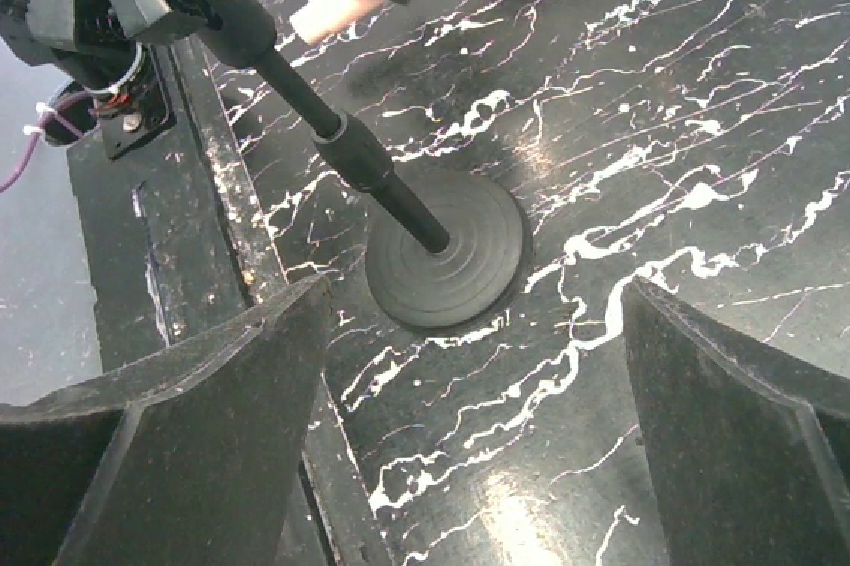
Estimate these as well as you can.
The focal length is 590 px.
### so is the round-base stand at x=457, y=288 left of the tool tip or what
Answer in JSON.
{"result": true}

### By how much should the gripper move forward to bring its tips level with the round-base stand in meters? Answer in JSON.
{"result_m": 0.111}

